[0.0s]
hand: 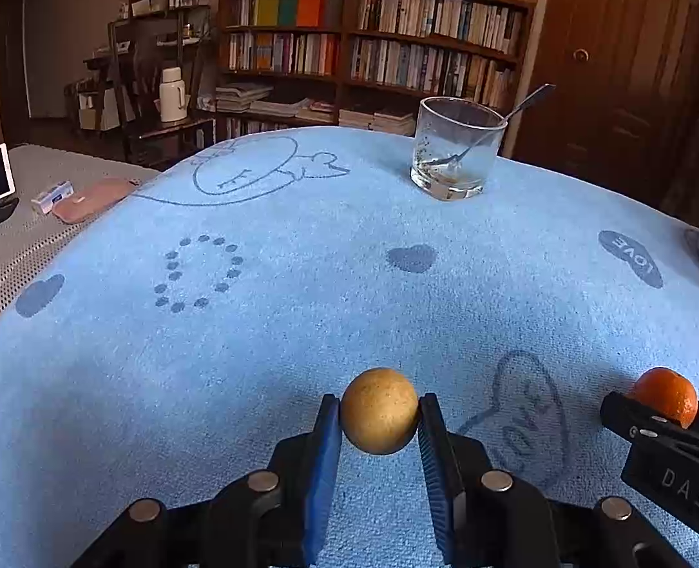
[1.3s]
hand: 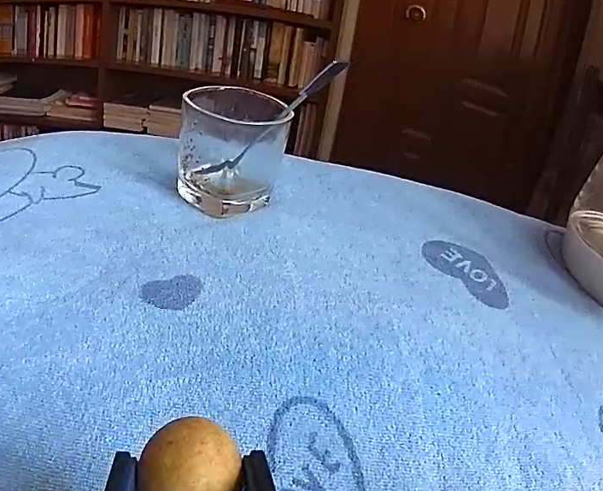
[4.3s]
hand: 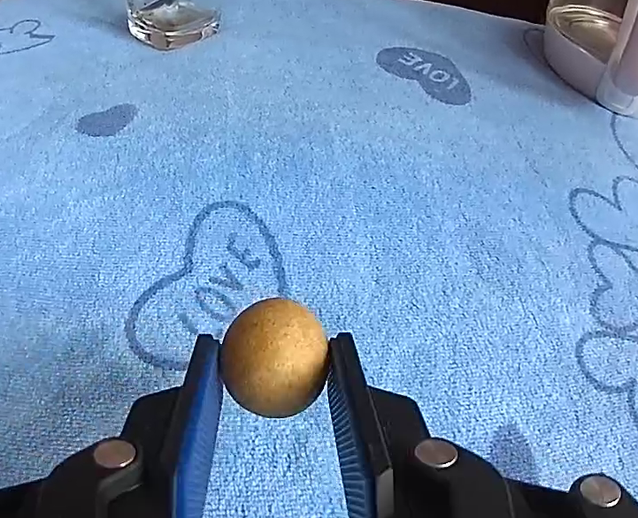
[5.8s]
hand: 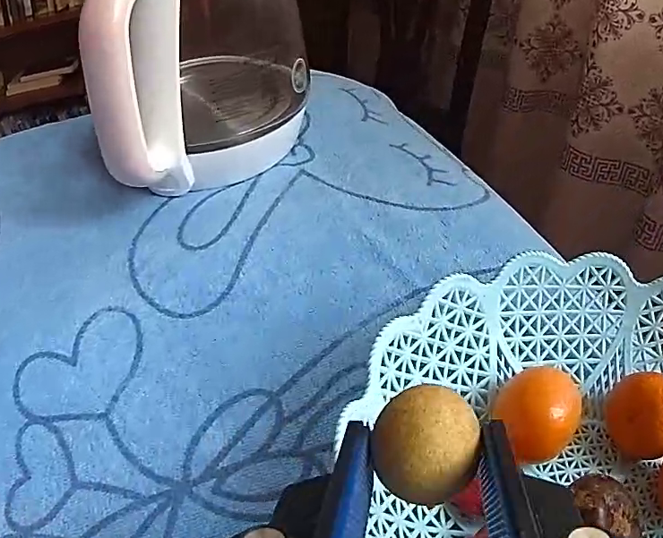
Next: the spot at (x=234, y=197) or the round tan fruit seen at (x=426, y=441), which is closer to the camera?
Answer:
round tan fruit seen at (x=426, y=441)
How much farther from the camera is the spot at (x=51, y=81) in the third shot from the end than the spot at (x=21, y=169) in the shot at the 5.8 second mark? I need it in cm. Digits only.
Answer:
155.0
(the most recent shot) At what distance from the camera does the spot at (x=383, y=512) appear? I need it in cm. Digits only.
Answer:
17.6
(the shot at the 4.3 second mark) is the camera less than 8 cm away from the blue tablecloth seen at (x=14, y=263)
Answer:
No.
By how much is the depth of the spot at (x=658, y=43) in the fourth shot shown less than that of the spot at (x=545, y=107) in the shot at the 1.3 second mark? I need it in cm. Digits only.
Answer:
116.7
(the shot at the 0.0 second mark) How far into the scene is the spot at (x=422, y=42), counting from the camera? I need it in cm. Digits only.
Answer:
150.9
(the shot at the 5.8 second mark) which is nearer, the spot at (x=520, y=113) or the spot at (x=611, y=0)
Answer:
spot at (x=611, y=0)
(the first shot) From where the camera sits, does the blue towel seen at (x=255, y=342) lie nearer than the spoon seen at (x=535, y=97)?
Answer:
Yes.
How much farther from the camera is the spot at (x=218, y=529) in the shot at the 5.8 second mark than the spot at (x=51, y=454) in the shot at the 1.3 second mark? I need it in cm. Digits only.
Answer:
3.8
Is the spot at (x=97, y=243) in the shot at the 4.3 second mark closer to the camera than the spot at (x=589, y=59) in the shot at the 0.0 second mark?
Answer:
Yes.
